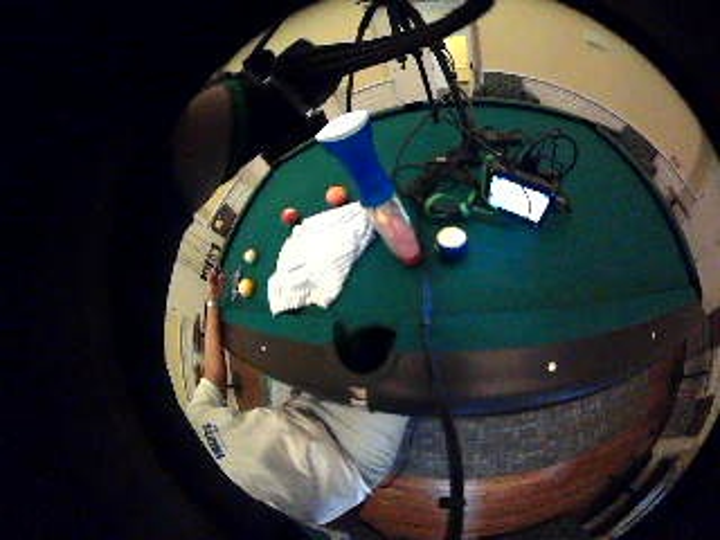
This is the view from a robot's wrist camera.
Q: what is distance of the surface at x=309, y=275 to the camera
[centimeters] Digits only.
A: 32.7
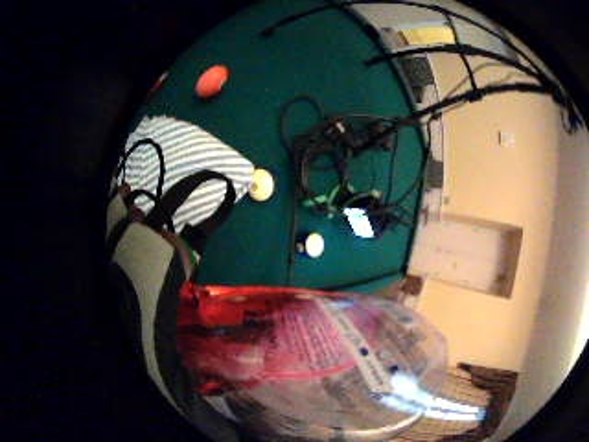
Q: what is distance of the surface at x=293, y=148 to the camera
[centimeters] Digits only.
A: 25.8
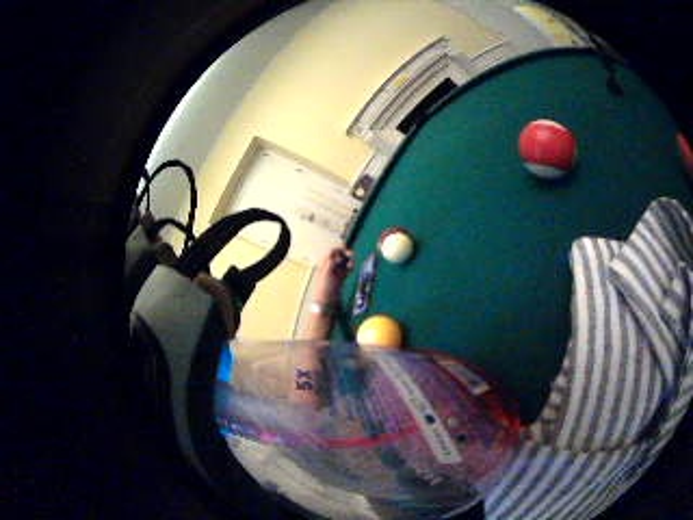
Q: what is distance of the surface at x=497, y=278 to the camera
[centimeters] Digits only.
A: 12.7
